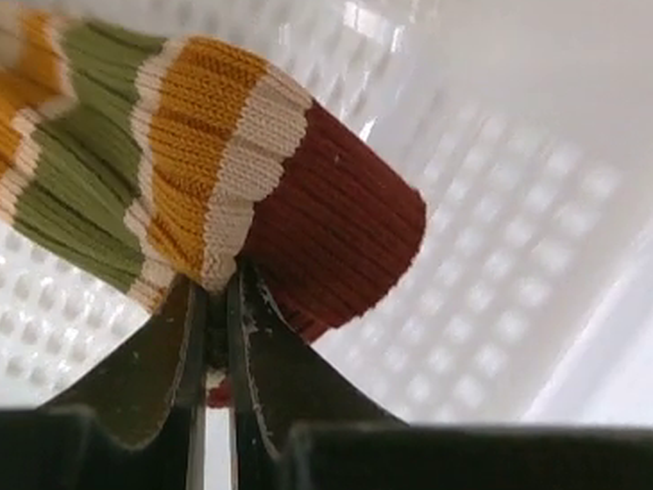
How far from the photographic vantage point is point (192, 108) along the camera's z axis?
4.78 inches

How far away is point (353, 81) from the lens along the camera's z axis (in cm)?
24.5

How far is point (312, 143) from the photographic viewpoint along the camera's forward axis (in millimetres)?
130

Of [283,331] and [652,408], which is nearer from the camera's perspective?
[283,331]

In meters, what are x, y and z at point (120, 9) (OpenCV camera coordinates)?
(-0.067, -0.077, 0.217)

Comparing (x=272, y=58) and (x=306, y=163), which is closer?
(x=306, y=163)

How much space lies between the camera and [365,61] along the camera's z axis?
244mm

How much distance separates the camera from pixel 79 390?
0.260ft

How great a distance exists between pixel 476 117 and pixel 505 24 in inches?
1.34

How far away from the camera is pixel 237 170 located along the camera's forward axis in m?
0.12

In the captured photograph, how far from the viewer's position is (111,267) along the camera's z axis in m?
0.15

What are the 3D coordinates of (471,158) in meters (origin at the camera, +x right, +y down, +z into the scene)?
(0.053, -0.033, 0.267)

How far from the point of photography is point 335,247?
0.14 metres

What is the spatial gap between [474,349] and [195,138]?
207mm

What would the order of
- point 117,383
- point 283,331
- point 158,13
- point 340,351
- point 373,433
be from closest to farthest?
point 373,433
point 117,383
point 283,331
point 158,13
point 340,351

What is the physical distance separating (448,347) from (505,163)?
7.9cm

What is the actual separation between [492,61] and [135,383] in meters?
0.21

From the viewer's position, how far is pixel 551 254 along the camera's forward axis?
29.2 centimetres

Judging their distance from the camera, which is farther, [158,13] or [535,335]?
[535,335]

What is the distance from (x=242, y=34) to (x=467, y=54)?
0.267 feet

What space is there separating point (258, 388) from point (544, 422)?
0.877 feet

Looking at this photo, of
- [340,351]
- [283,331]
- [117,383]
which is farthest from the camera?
[340,351]

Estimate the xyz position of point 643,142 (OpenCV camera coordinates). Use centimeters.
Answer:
(12.0, -4.0, 28.1)
